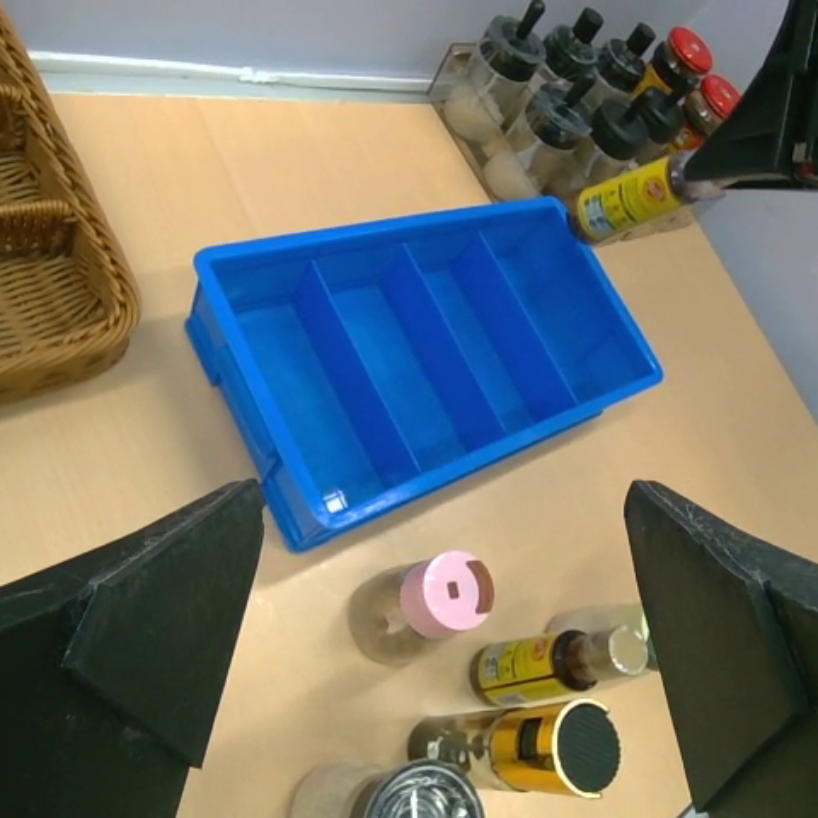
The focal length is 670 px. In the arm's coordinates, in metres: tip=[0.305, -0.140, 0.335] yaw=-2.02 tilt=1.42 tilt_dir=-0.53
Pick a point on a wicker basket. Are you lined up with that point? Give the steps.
Wicker basket: pixel (23, 256)
Going straight down, the gripper lands at: (219, 680)
Offset right in the image ≈ -0.174 m
Offset up in the image ≈ 0.253 m
Image right, in the arm's axes = (cos(yaw), sin(yaw)) = (cos(-2.02), sin(-2.02)) = (-0.434, -0.901)
Image up, in the arm's axes = (-sin(yaw), cos(yaw)) = (0.901, -0.434)
Move = offset right · image right + offset up · image up = -0.174 · (-0.434, -0.901) + 0.253 · (0.901, -0.434) = (0.303, 0.047) m
New position = tip + move = (0.305, -0.140) + (0.303, 0.047) = (0.608, -0.093) m
Distance to move = √(0.303² + 0.047²) = 0.307 m
Lined up (within 0.02 m)? 0.307 ≥ 0.02, so no
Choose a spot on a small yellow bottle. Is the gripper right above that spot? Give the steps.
Small yellow bottle: pixel (537, 665)
Going straight down, the gripper lands at: (219, 680)
Offset right in the image ≈ 0.176 m
Offset up in the image ≈ 0.010 m
Image right, in the arm's axes = (cos(yaw), sin(yaw)) = (cos(-2.02), sin(-2.02)) = (-0.434, -0.901)
Image up, in the arm's axes = (-sin(yaw), cos(yaw)) = (0.901, -0.434)
Move = offset right · image right + offset up · image up = 0.176 · (-0.434, -0.901) + 0.010 · (0.901, -0.434) = (-0.067, -0.163) m
New position = tip + move = (0.305, -0.140) + (-0.067, -0.163) = (0.238, -0.303) m
Distance to move = √((-0.067)² + (-0.163)²) = 0.176 m
Lined up (within 0.02 m)? 0.176 ≥ 0.02, so no
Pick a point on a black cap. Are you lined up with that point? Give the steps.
Black cap: pixel (564, 747)
Going straight down, the gripper lands at: (219, 680)
Offset right in the image ≈ 0.137 m
Offset up in the image ≈ -0.042 m
Image right, in the arm's axes = (cos(yaw), sin(yaw)) = (cos(-2.02), sin(-2.02)) = (-0.434, -0.901)
Image up, in the arm's axes = (-sin(yaw), cos(yaw)) = (0.901, -0.434)
Move = offset right · image right + offset up · image up = 0.137 · (-0.434, -0.901) + (-0.042) · (0.901, -0.434) = (-0.097, -0.105) m
New position = tip + move = (0.305, -0.140) + (-0.097, -0.105) = (0.208, -0.245) m
Distance to move = √((-0.097)² + (-0.105)²) = 0.143 m
Lined up (within 0.02 m)? 0.143 ≥ 0.02, so no
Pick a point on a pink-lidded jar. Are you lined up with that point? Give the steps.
Pink-lidded jar: pixel (447, 593)
Going straight down, the gripper lands at: (219, 680)
Offset right in the image ≈ 0.103 m
Offset up in the image ≈ 0.041 m
Image right, in the arm's axes = (cos(yaw), sin(yaw)) = (cos(-2.02), sin(-2.02)) = (-0.434, -0.901)
Image up, in the arm's axes = (-sin(yaw), cos(yaw)) = (0.901, -0.434)
Move = offset right · image right + offset up · image up = 0.103 · (-0.434, -0.901) + 0.041 · (0.901, -0.434) = (-0.008, -0.111) m
New position = tip + move = (0.305, -0.140) + (-0.008, -0.111) = (0.297, -0.251) m
Distance to move = √((-0.008)² + (-0.111)²) = 0.111 m
Lined up (within 0.02 m)? 0.111 ≥ 0.02, so no
